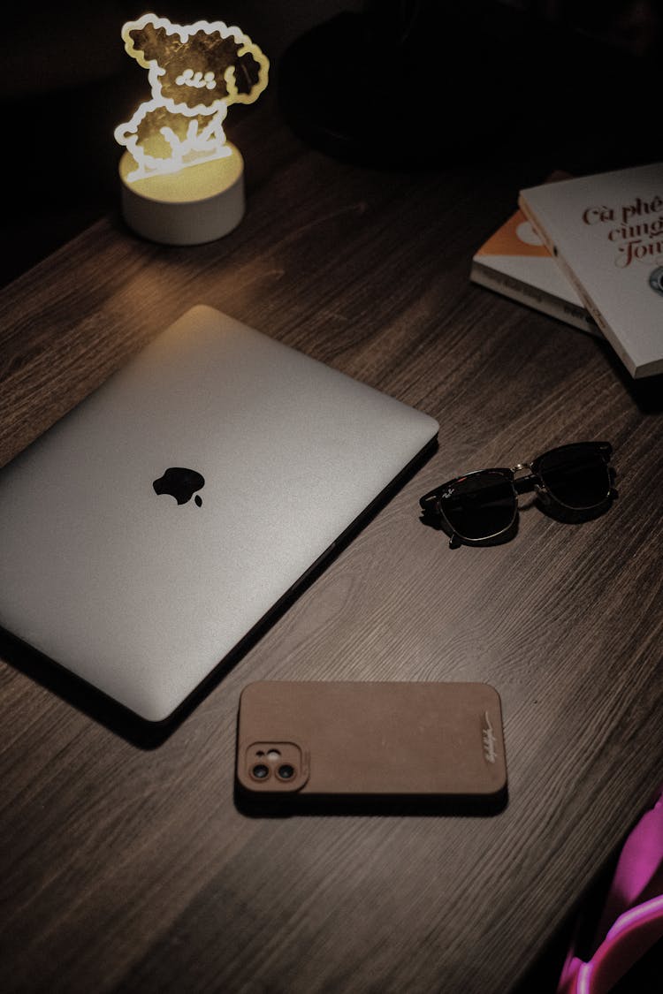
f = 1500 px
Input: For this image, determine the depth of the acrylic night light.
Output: 111.1 cm
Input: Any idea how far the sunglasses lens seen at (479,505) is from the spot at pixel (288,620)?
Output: 14.9 cm
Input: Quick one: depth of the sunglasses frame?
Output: 100.3 cm
